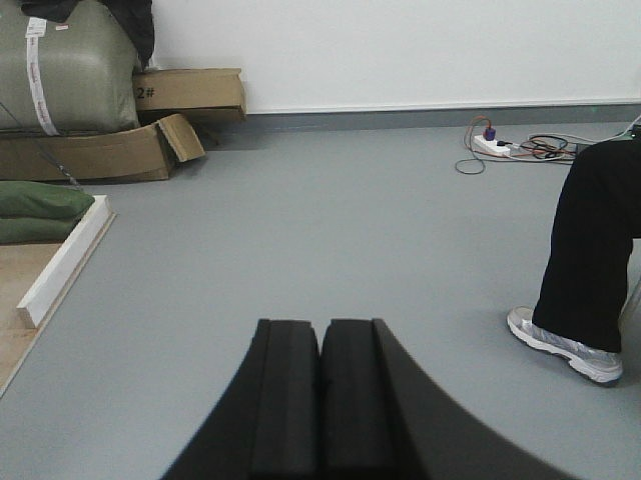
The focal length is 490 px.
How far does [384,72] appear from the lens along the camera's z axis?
8.428 feet

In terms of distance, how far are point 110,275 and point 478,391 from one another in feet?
3.907

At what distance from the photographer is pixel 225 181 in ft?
7.356

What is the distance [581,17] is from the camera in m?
2.429

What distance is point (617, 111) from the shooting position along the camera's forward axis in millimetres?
2714

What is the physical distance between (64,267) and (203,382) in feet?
2.221

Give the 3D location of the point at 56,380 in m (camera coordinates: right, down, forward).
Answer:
(-0.672, 0.406, 1.278)

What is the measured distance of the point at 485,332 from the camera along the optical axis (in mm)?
1394

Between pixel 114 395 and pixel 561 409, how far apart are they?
1075mm

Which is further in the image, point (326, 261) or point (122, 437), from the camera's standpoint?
point (326, 261)

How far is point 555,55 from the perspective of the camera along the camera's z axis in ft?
8.321

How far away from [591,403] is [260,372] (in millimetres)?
1330

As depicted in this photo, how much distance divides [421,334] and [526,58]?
1802 mm

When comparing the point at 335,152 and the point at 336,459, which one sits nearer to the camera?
the point at 336,459

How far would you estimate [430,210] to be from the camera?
1.977m

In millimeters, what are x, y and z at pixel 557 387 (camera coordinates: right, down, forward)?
(584, 407, 1228)

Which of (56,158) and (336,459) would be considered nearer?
(336,459)

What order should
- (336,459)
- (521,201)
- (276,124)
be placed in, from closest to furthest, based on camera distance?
1. (336,459)
2. (521,201)
3. (276,124)

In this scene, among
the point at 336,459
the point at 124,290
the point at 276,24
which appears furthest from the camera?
the point at 276,24

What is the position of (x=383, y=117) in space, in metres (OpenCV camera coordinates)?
(0.346, -0.574, 2.704)

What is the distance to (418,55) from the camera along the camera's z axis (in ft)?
8.279

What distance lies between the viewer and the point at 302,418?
90 millimetres

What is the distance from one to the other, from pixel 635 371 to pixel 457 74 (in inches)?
69.00
